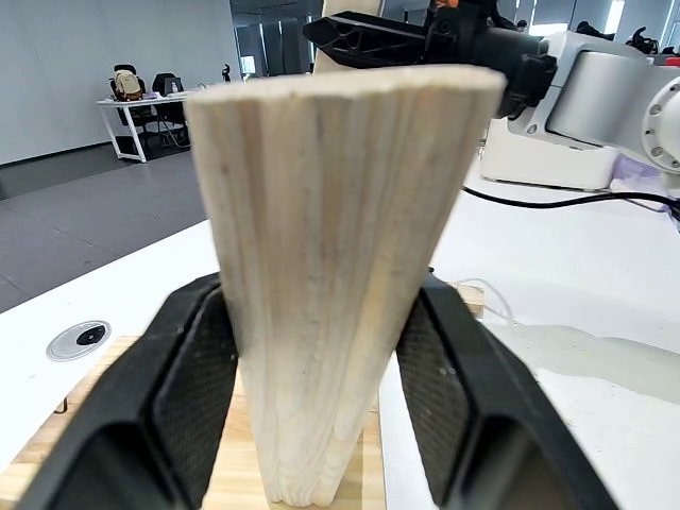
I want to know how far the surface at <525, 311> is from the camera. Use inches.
12.7 inches from the camera.
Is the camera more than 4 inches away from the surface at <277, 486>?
Yes.
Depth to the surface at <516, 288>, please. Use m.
Around 0.357 meters.
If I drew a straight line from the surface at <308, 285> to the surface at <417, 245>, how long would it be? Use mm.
They're about 23 millimeters apart.
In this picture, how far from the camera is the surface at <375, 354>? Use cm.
Its depth is about 7.9 centimeters.
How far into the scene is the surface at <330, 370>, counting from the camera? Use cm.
Its depth is about 8.1 centimeters.
